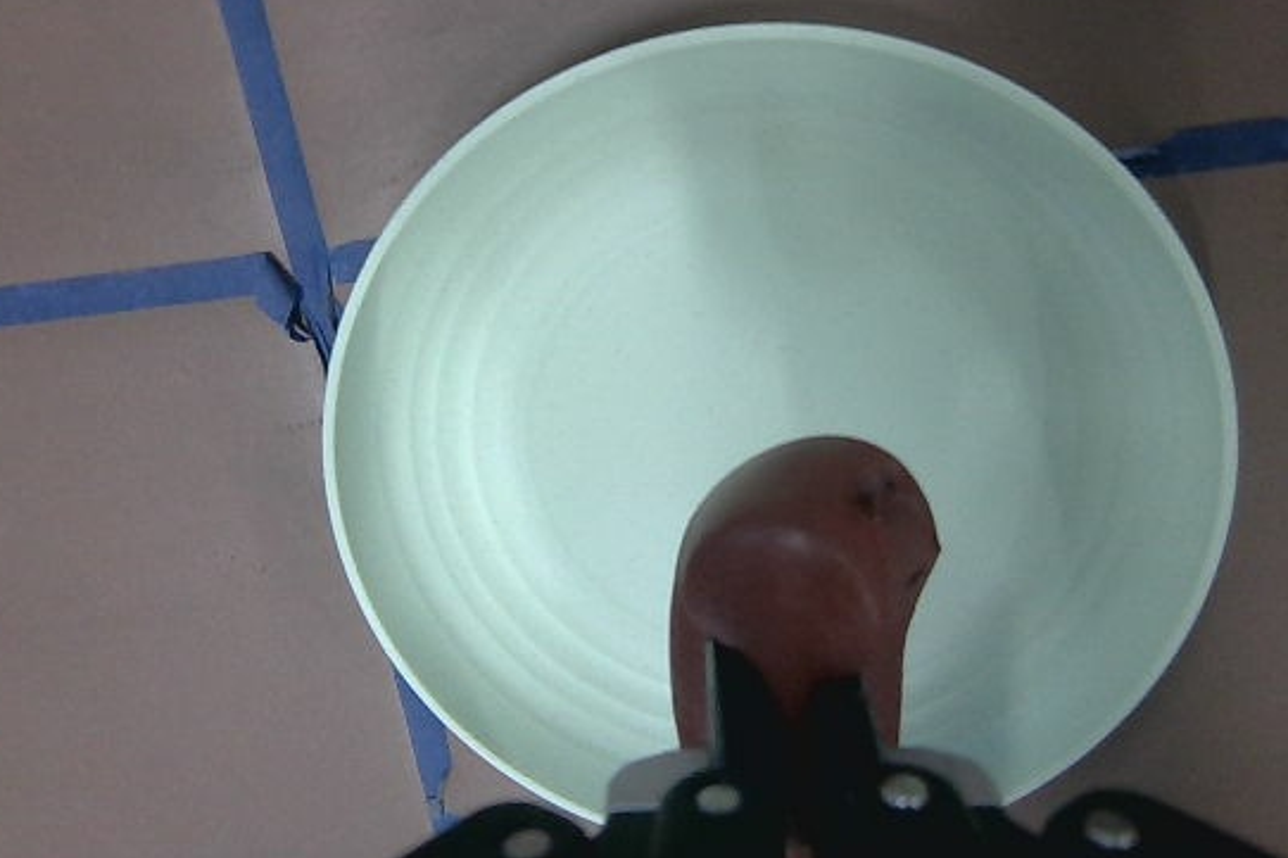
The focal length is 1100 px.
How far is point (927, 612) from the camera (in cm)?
27.2
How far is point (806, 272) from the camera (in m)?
0.249
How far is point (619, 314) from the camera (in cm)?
25.5
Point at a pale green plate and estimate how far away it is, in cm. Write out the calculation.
Pixel: (730, 241)
Opposite edges: (327, 436), (1231, 395)
Apparent span = sqrt((1231 - 327)^2 + (436 - 395)^2) = 905 px
True span ≈ 19.4 cm
Distance = focal length * true span / apparent span = 1100 * 19.4 / 905 = 23.6 cm
